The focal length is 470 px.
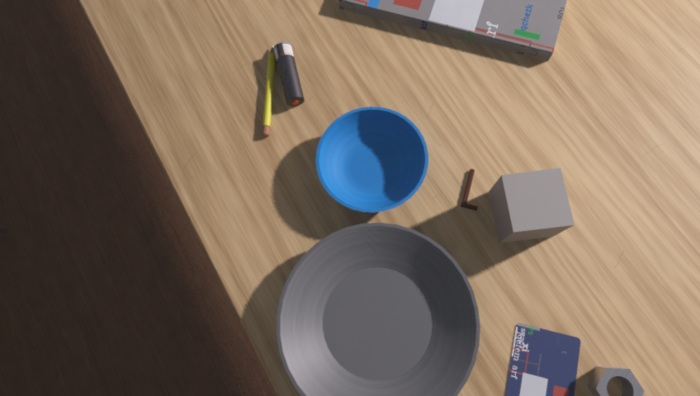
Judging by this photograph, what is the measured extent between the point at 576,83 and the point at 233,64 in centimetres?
34.8

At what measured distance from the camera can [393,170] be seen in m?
0.447

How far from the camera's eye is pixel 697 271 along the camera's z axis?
40.9cm

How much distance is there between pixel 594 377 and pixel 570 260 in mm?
97

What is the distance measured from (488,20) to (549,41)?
63mm

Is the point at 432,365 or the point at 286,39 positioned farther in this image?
the point at 286,39

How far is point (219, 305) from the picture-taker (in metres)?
1.224

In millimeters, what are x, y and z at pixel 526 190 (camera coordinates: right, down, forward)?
(145, -6, 388)

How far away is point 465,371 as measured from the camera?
0.377 meters

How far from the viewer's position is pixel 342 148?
17.84 inches

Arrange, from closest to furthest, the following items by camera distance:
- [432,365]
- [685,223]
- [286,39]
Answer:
[432,365], [685,223], [286,39]

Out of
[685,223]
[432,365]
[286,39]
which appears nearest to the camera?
[432,365]

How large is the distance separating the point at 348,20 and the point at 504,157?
0.716ft

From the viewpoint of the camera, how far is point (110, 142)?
1.373 meters

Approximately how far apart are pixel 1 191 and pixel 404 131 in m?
1.393

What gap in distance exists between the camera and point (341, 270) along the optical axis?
1.381 feet

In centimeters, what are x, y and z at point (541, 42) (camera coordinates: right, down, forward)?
(18.8, -15.3, 46.2)

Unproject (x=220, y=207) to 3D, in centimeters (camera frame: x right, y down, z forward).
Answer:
(-12.4, 0.9, 45.2)

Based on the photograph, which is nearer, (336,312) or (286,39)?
(336,312)

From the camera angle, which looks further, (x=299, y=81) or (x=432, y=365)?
(x=299, y=81)

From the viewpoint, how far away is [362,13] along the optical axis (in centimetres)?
49.9

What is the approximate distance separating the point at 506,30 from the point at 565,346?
0.302 metres

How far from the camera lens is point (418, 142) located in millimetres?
433
